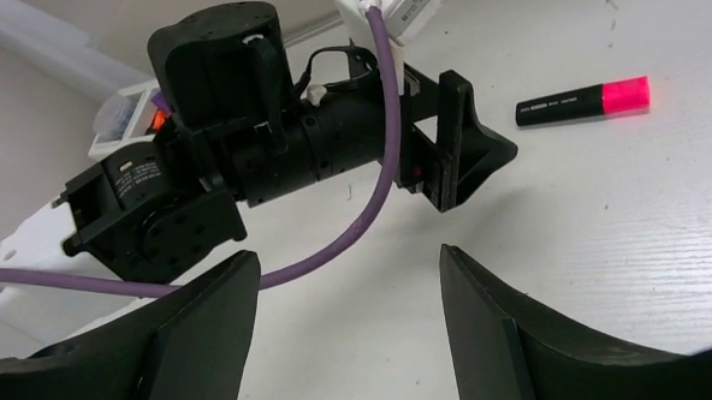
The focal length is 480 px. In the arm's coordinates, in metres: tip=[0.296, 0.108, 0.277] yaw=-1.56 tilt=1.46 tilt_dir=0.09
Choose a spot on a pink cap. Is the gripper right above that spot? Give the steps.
Pink cap: pixel (621, 96)
Going straight down, the gripper lands at: (564, 387)
Error right in the image ≈ 0.096 m
Error up in the image ≈ 0.202 m
Image right, in the arm's axes = (cos(yaw), sin(yaw)) = (cos(-1.56), sin(-1.56)) = (0.011, -1.000)
Image up, in the arm's axes = (-sin(yaw), cos(yaw)) = (1.000, 0.011)
Move = error right × image right + error up × image up = 0.096 × (0.011, -1.000) + 0.202 × (1.000, 0.011) = (0.203, -0.094) m
New position = tip + move = (0.296, 0.108) + (0.203, -0.094) = (0.499, 0.014) m
Length of the move = √(0.203² + (-0.094)²) = 0.224 m
Lined up (within 0.02 m)? 0.224 ≥ 0.02, so no
